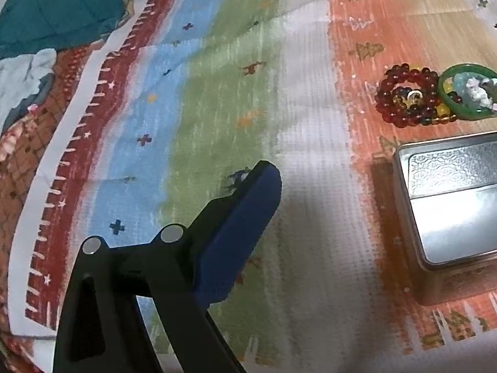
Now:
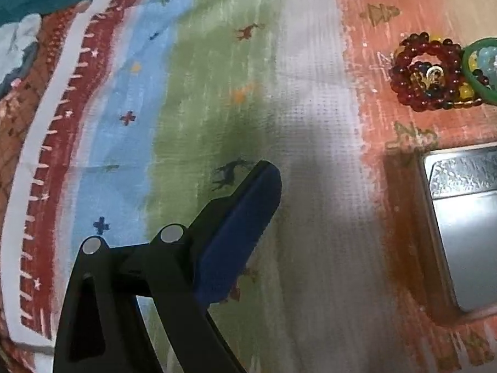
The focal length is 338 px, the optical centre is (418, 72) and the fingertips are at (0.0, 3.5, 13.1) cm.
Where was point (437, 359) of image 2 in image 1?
[421, 335]
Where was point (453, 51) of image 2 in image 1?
[431, 77]
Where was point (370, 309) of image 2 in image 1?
[358, 291]
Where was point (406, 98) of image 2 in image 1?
[389, 117]
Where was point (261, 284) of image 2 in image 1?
[263, 269]
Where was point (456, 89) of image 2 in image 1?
[433, 108]
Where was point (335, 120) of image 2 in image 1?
[328, 136]
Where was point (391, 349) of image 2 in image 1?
[378, 328]
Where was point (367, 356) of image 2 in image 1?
[356, 334]
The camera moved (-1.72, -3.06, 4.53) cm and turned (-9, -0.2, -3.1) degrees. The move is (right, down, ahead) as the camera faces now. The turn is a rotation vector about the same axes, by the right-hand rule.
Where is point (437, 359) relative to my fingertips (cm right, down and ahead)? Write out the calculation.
Match in image 1: (421, 335)
Lens distortion: too large to triangulate
Depth ≈ 14.8 cm
Right of the camera ≈ 1.1 cm
Down from the camera ≈ 17.2 cm
Offset = (right, down, depth) - fingertips = (1.1, 17.2, 14.8) - (0.0, 3.5, 13.1) = (1.1, 13.7, 1.7) cm
Would the fingertips close on that exact spot? no
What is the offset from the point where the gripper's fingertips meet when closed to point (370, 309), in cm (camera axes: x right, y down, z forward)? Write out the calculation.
Match in image 1: (358, 291)
Lens distortion: too large to triangulate
Depth ≈ 16.8 cm
Right of the camera ≈ -3.0 cm
Down from the camera ≈ 14.5 cm
Offset = (right, down, depth) - fingertips = (-3.0, 14.5, 16.8) - (0.0, 3.5, 13.1) = (-3.0, 11.0, 3.7) cm
Would the fingertips close on that exact spot? no
